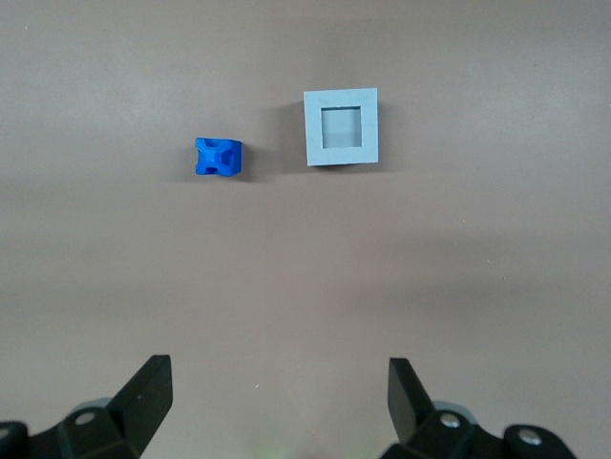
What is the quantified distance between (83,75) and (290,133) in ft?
0.984

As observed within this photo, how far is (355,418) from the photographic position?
0.632 meters

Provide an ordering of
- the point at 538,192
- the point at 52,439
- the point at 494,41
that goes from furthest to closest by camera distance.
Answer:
1. the point at 538,192
2. the point at 494,41
3. the point at 52,439

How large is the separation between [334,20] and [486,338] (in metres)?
0.546

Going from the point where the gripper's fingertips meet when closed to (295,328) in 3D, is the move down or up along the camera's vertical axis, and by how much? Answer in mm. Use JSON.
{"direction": "down", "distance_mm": 106}

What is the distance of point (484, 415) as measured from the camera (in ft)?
2.095

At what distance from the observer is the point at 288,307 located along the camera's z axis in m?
0.588

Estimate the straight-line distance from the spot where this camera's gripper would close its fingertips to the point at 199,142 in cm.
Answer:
35.6

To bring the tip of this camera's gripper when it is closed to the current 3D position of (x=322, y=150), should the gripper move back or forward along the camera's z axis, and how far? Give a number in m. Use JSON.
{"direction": "forward", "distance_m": 0.308}

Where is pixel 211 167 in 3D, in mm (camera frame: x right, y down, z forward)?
(-122, -77, 458)

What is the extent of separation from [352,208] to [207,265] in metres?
0.240

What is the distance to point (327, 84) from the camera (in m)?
0.522

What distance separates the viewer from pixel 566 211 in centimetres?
57.0

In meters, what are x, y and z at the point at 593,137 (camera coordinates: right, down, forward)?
(0.426, -0.140, 0.548)

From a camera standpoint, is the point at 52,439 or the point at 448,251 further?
the point at 448,251

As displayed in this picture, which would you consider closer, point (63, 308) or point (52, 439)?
point (52, 439)

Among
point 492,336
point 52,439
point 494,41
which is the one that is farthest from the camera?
point 492,336

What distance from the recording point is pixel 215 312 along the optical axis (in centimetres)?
58.6

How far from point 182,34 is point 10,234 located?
1.294 ft

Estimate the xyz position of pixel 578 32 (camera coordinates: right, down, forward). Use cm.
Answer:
(38.1, -28.0, 51.8)

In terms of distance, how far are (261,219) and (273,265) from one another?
7.4 cm

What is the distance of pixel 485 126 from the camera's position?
0.540m

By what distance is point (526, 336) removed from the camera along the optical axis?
610 mm

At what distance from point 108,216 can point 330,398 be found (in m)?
0.462

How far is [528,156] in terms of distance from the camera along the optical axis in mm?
551

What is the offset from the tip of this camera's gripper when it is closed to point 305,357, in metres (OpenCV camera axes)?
(0.003, 0.156, 0.451)

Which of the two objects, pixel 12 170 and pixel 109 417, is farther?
pixel 12 170
